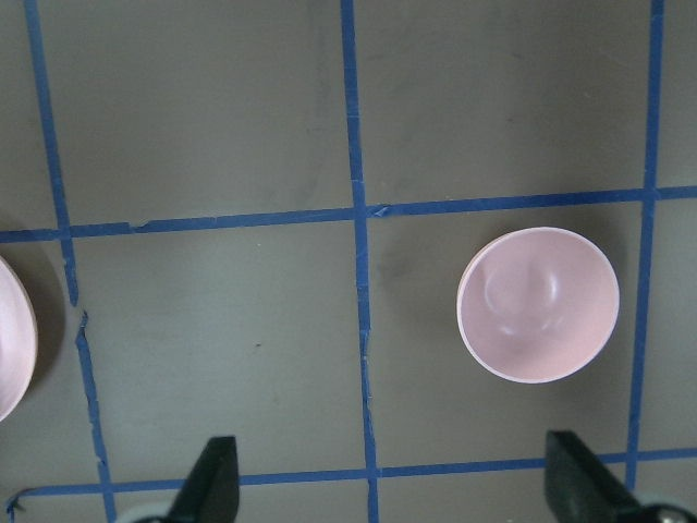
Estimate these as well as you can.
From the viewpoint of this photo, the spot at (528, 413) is 448 mm away.
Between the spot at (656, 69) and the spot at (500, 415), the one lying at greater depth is the spot at (500, 415).
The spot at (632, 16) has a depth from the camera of 380 mm.
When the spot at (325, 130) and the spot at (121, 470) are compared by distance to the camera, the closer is the spot at (325, 130).
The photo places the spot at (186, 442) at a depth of 451 mm.
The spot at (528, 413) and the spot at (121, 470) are 369 mm apart.
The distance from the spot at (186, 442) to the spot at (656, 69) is 496 mm.
